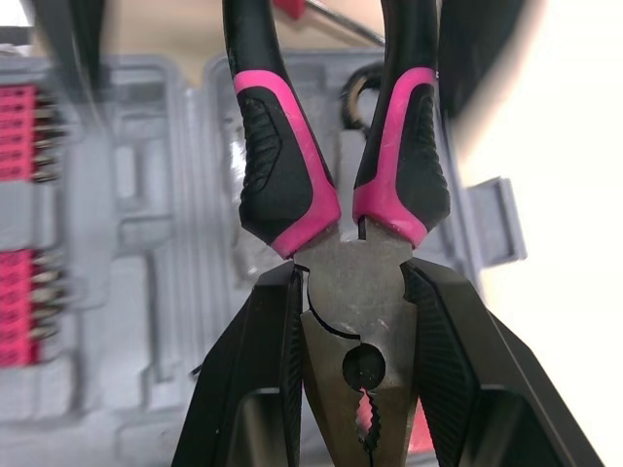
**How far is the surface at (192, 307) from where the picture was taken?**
166 millimetres.

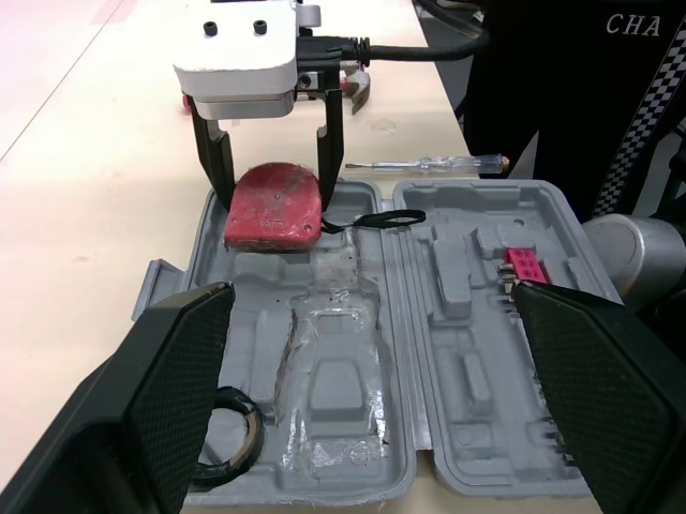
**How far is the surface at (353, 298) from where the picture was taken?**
246 millimetres.

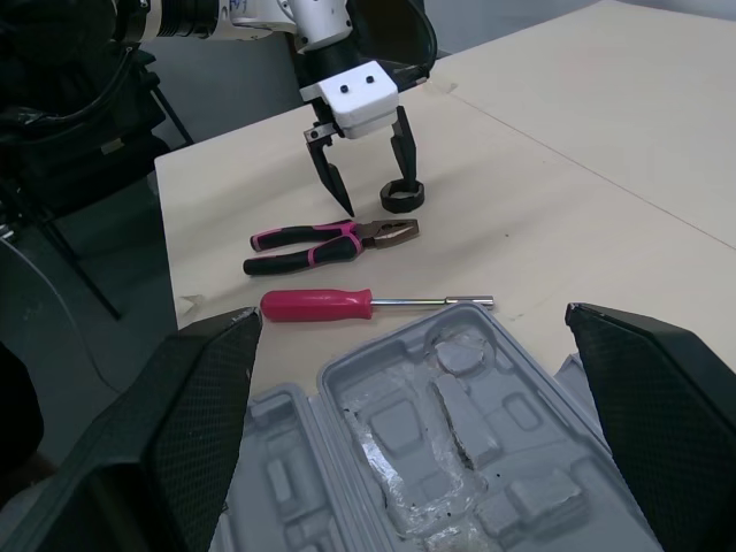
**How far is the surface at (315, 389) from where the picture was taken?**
297 millimetres.

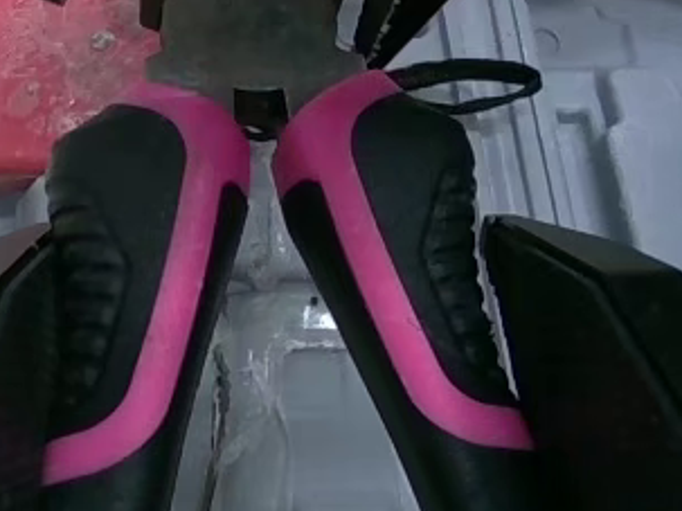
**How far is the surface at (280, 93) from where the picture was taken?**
104 millimetres.

